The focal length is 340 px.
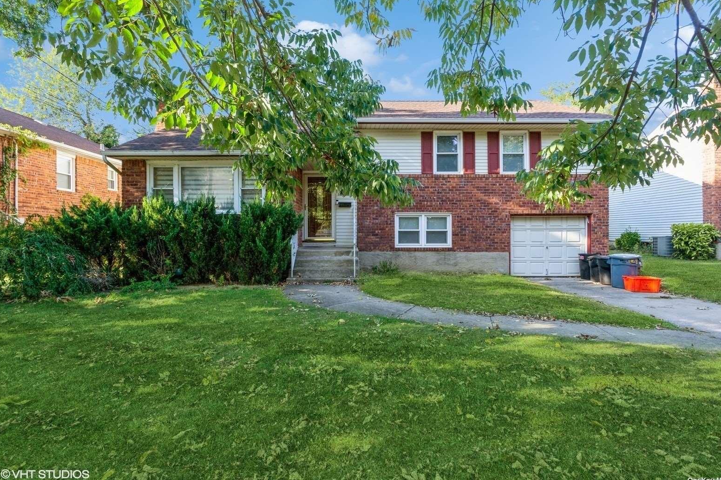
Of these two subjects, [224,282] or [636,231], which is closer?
[224,282]

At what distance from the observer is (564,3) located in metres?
2.73

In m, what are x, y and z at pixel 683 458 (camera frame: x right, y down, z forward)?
(1.88, 1.27, 1.98)

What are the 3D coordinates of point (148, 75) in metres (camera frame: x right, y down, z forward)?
(-2.21, -1.72, 3.59)

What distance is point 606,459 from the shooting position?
6.53ft

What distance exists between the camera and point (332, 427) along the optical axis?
234cm

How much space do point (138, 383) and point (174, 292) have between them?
4606 millimetres

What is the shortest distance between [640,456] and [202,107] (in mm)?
3742

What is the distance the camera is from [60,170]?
45.4ft

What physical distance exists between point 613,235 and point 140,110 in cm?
2408

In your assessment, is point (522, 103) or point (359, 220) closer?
point (522, 103)

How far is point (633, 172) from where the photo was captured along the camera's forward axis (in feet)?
12.1

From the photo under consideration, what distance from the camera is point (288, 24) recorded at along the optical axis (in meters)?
4.17

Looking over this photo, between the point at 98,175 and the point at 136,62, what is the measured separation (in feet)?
56.1

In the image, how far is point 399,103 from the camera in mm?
13941

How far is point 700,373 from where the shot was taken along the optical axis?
3.14 m

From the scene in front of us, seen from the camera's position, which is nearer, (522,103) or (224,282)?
(522,103)

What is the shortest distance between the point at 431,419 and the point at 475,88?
394 centimetres

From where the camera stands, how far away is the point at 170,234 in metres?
8.02

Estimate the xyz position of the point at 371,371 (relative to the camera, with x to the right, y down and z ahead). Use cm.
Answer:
(11, 124, 323)

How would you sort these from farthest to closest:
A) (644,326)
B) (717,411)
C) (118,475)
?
(644,326)
(717,411)
(118,475)

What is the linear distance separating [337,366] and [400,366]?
61 centimetres

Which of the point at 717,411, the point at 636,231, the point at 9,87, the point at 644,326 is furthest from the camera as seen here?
the point at 9,87
